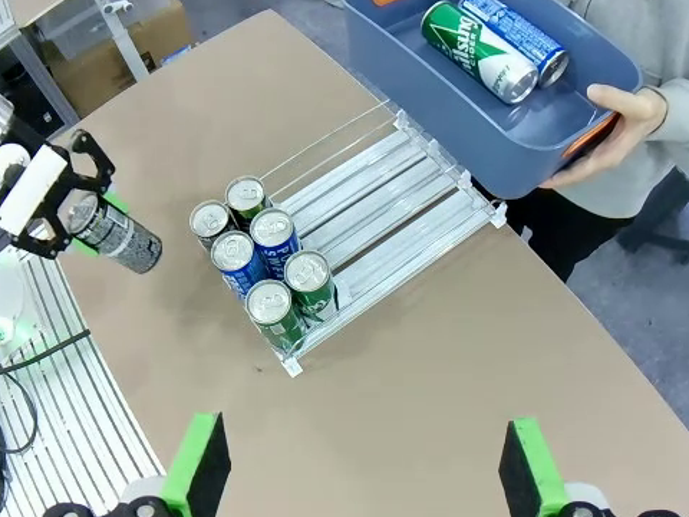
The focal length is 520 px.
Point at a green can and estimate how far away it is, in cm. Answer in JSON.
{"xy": [451, 30], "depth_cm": 50.9}
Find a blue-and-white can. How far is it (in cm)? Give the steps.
Location: (234, 256)
Opposite edges: (223, 273), (255, 252)
Size in the image = sqrt((255 - 223)^2 + (273 - 252)^2) = 38 px
Actual size ≈ 4.5 cm
Depth = focal length * actual size / size in the image = 520 * 4.5 / 38 = 61.6 cm
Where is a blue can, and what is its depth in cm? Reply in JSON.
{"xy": [547, 55], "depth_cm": 47.4}
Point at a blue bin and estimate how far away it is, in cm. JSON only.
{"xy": [511, 148], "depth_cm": 43.3}
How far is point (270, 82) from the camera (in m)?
0.872
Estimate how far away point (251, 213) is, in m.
0.635
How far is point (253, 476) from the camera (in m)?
0.623
